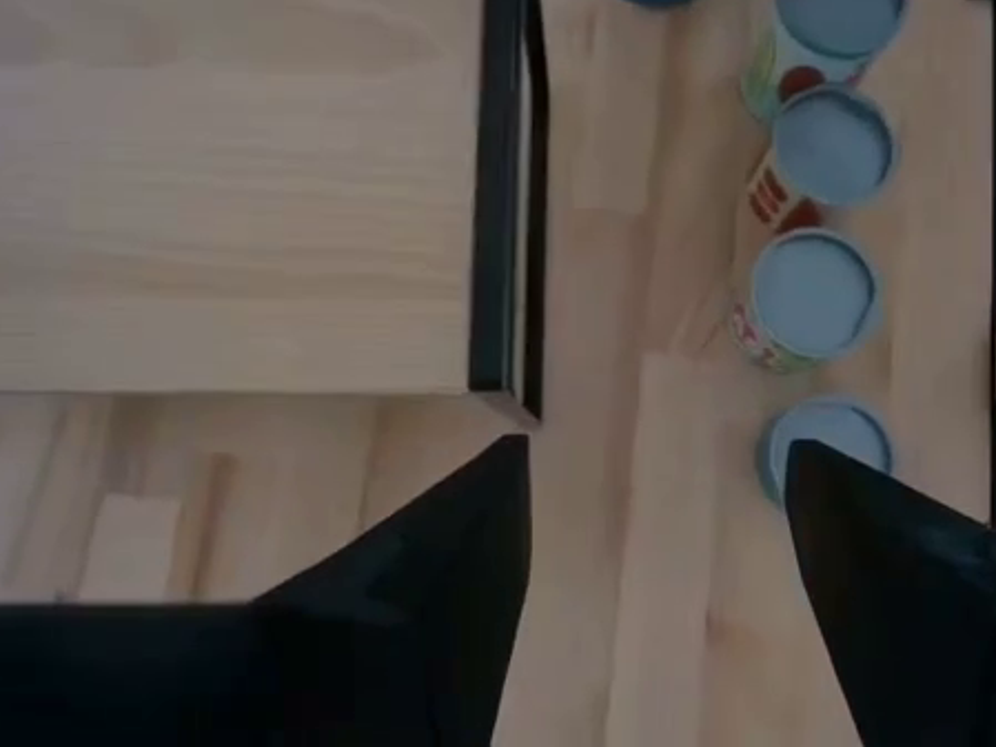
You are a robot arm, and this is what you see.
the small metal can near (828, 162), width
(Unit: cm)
8.0 cm

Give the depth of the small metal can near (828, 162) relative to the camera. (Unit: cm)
36.4 cm

